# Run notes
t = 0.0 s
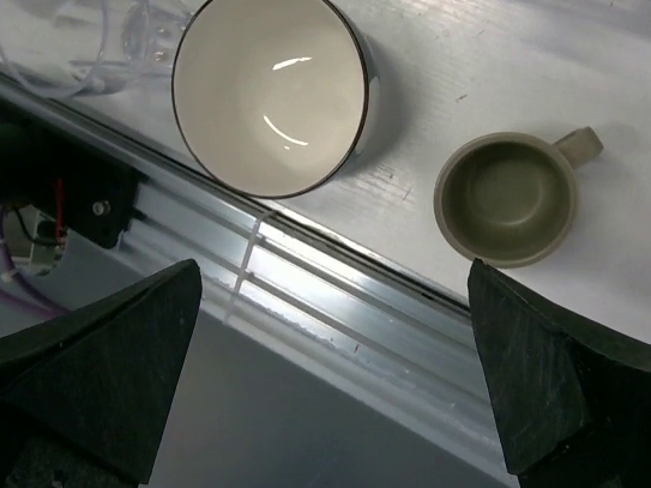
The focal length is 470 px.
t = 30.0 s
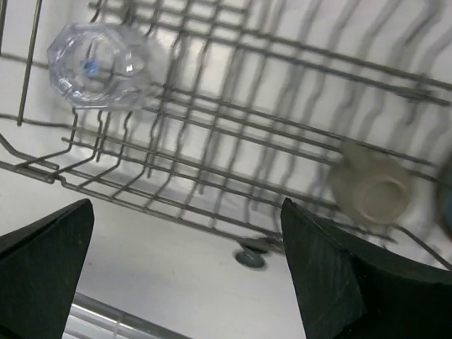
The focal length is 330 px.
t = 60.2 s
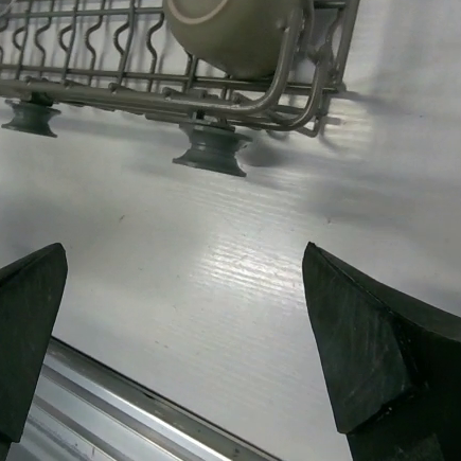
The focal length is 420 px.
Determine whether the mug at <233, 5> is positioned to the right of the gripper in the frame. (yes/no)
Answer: Yes.
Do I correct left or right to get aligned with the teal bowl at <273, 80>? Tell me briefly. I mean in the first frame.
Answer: left
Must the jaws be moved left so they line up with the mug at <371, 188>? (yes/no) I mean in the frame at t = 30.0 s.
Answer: No.
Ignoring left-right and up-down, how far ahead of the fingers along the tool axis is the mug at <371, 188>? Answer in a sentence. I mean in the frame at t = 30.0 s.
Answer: That'd be 7.8 cm.
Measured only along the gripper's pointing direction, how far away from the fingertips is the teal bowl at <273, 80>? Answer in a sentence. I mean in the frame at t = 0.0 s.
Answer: I'd say 18.4 cm.
